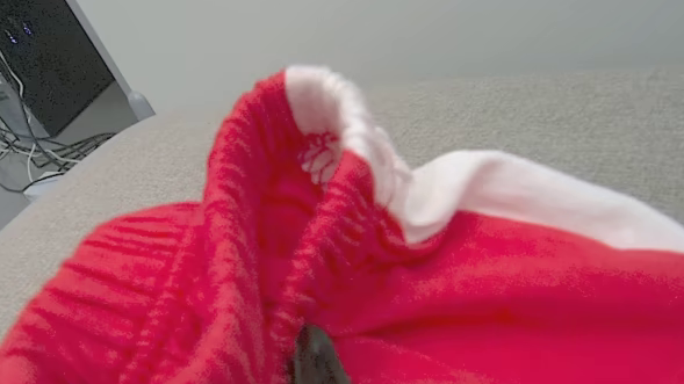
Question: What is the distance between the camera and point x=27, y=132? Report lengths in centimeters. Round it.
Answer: 150

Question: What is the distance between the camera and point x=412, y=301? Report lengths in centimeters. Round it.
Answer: 14

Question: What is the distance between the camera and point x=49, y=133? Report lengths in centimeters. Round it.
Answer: 152

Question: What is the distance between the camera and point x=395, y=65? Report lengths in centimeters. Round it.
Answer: 64

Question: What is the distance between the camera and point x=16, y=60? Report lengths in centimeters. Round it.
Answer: 142

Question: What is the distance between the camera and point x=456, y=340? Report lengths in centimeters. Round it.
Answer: 14

